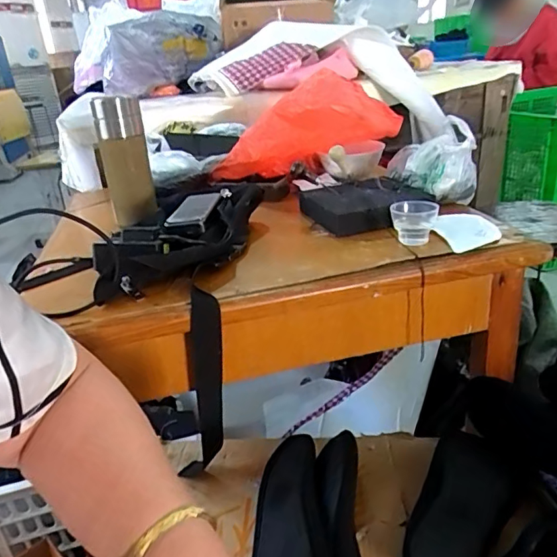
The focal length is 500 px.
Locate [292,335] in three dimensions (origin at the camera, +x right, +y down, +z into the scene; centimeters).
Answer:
(1.6, 6.6, 57.5)

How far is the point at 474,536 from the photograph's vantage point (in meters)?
0.49

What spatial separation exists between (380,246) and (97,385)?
0.38 metres

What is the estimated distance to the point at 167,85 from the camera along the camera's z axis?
1.29 metres

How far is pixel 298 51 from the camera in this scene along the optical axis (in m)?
1.08

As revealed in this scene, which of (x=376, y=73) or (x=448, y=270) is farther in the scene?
(x=376, y=73)

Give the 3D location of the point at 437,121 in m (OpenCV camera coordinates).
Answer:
(0.344, -0.340, 1.085)

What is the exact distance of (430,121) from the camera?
109.0 centimetres

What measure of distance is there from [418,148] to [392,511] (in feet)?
1.64

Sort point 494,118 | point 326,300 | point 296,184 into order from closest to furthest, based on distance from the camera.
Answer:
point 326,300, point 296,184, point 494,118

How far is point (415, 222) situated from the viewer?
59.8 cm

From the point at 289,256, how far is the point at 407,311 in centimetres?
15.8

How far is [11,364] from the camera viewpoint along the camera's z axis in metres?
0.29

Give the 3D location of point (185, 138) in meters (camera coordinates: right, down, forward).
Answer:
(-0.184, -0.276, 0.986)

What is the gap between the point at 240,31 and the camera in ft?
4.39

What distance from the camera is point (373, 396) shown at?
103.3 cm

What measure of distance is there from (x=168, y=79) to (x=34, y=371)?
3.773 ft

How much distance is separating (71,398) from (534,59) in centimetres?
250.0

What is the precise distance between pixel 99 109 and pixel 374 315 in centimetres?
48.8

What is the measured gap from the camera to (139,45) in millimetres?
1267

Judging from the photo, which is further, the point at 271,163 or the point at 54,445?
the point at 271,163

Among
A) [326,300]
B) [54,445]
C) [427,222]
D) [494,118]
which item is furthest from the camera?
[494,118]
